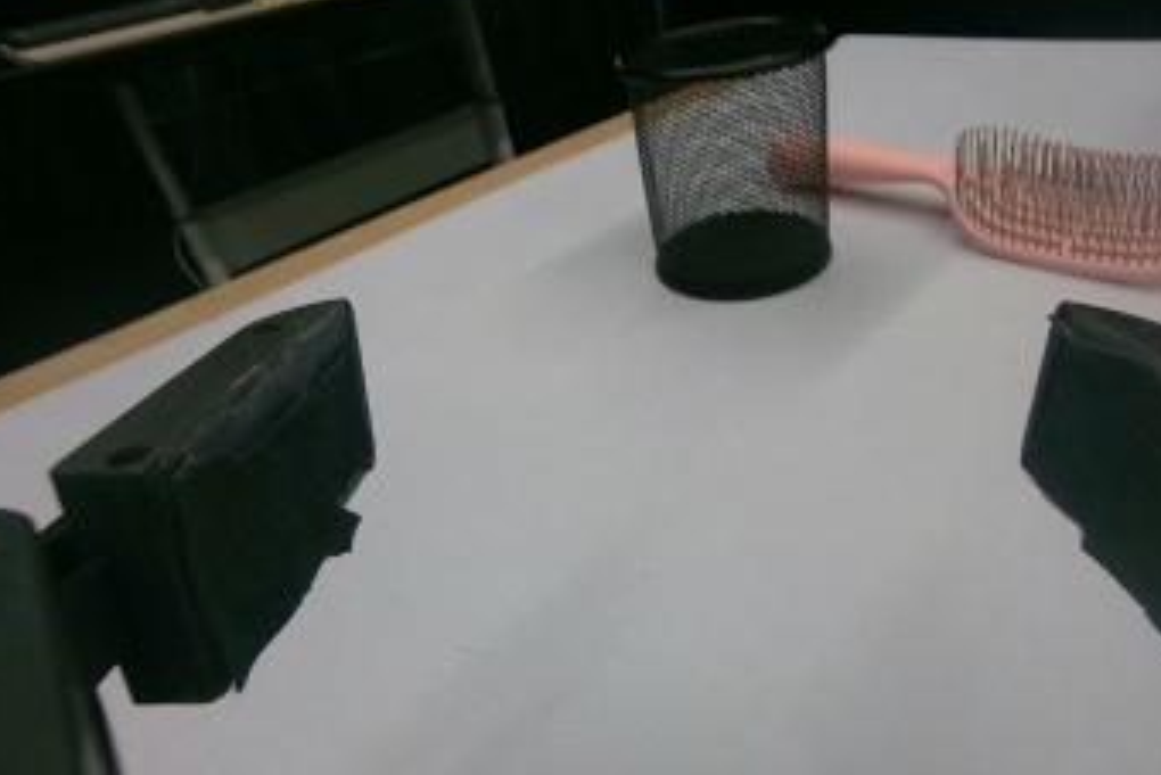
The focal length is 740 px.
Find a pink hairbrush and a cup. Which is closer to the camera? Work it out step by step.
Pink hairbrush: at (1094, 213), depth: about 30.8 cm
Cup: at (725, 76), depth: about 27.5 cm
Compare the depths: 27.5 < 30.8
Closer to the camera: cup
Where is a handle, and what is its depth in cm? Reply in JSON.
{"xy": [862, 162], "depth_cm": 38.4}
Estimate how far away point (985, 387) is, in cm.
25.5
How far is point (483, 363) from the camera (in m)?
0.315
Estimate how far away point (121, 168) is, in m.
1.506
